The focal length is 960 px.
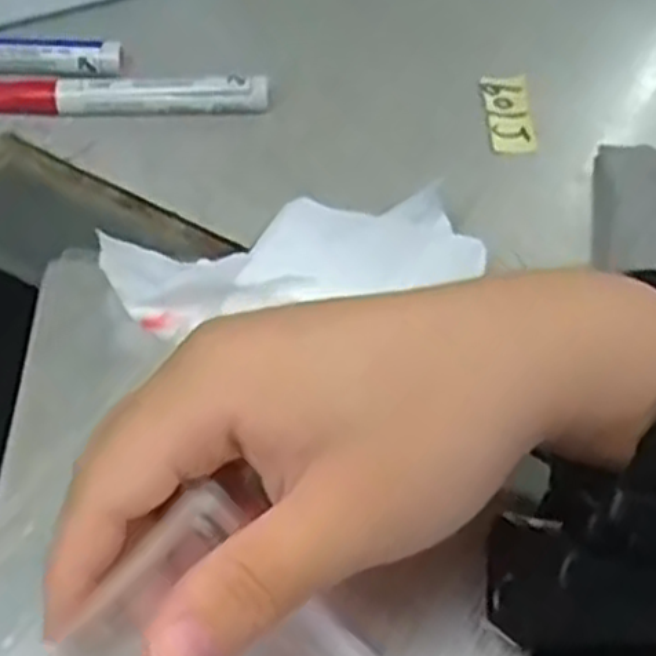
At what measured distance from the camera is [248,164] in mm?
439

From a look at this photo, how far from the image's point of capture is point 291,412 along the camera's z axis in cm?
21.9

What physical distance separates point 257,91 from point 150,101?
0.050 m

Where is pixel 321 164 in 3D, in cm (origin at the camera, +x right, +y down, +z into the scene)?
(-0.3, -7.3, 42.9)

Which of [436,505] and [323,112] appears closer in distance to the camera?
[436,505]

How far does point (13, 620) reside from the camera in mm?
255

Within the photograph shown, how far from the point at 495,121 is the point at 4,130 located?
0.761 feet

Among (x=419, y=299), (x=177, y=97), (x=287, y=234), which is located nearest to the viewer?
(x=419, y=299)

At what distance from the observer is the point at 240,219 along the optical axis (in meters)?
0.412

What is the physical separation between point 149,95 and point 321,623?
28.7 centimetres

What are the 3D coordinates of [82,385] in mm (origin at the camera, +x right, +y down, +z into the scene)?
(-88, 20, 340)

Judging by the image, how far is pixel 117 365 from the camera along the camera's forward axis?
0.346m

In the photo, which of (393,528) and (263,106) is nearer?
(393,528)

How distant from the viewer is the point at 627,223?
1.372ft

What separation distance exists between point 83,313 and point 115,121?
0.129 m

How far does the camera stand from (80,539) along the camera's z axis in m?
0.228

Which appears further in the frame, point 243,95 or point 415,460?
point 243,95

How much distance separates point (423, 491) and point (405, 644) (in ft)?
0.210

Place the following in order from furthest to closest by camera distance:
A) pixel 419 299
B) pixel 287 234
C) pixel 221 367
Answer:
pixel 287 234 > pixel 419 299 > pixel 221 367

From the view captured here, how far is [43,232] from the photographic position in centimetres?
40.0

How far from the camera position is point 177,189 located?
1.402ft

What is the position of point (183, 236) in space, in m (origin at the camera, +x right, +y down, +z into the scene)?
(-0.062, -0.039, 0.411)

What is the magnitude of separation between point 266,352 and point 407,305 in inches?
1.66
